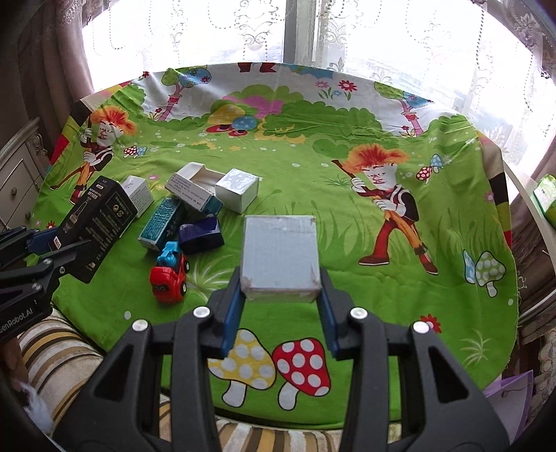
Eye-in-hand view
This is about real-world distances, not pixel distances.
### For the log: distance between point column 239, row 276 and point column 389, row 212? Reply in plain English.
Estimated: 26.1 centimetres.

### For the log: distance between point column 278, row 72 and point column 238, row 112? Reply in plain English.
Estimated: 15.2 centimetres.

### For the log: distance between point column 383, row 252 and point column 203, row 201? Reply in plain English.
Estimated: 21.8 centimetres.

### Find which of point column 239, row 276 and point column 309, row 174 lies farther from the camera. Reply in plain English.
Point column 309, row 174.

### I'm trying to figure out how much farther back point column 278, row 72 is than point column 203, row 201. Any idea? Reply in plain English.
Depth difference is 22.1 centimetres.

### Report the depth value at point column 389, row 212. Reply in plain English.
That's 28.7 centimetres.

